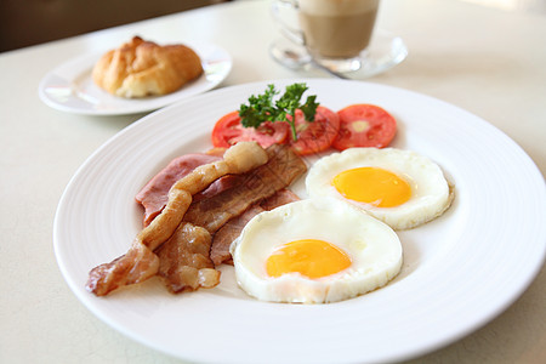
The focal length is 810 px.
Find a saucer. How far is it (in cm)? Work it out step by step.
Location: (369, 58)
Endpoints: (273, 57), (407, 55)
Size in pixels = sqrt((407 - 273)^2 + (57 - 55)^2) = 134 px
Actual size: about 12.1 cm
Depth = focal length * actual size / size in pixels = 810 * 12.1 / 134 = 73.1 cm
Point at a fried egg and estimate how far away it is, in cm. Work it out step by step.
Location: (314, 252)
Endpoints: (233, 257), (401, 248)
Size in pixels = sqrt((401 - 233)^2 + (257 - 248)^2) = 168 px
Actual size: about 10.1 cm
Depth = focal length * actual size / size in pixels = 810 * 10.1 / 168 = 48.7 cm
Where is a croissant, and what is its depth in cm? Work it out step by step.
Location: (146, 68)
Endpoints: (92, 73), (200, 63)
Size in pixels = sqrt((200 - 92)^2 + (73 - 63)^2) = 108 px
Actual size: about 9.1 cm
Depth = focal length * actual size / size in pixels = 810 * 9.1 / 108 = 68.2 cm
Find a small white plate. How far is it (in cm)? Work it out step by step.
Location: (100, 102)
Endpoints: (41, 97), (228, 73)
Size in pixels = sqrt((228 - 41)^2 + (97 - 73)^2) = 189 px
Actual size: about 16.0 cm
Depth = focal length * actual size / size in pixels = 810 * 16.0 / 189 = 68.6 cm
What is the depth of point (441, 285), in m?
0.459
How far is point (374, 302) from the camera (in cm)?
45.7
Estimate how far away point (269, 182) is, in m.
0.555
